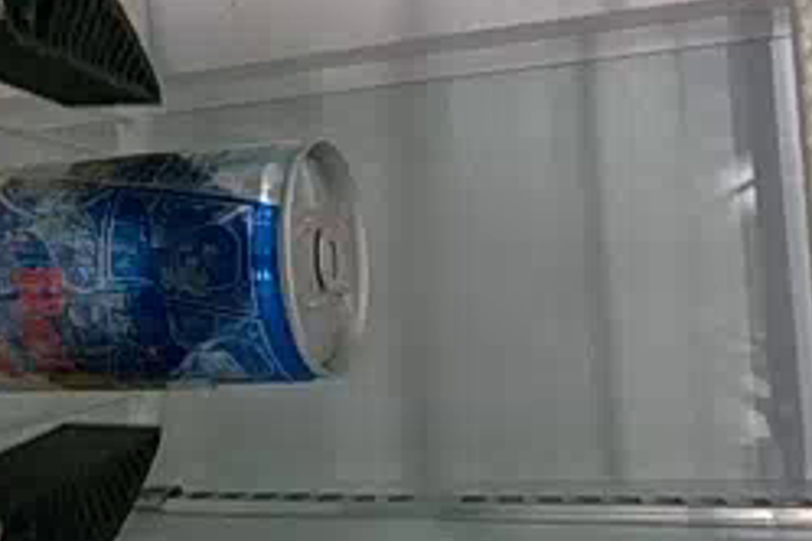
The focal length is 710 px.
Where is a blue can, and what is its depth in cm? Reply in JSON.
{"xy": [161, 272], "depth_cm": 13.1}
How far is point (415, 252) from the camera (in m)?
0.31
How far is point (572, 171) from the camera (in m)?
0.29
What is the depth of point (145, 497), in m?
0.29
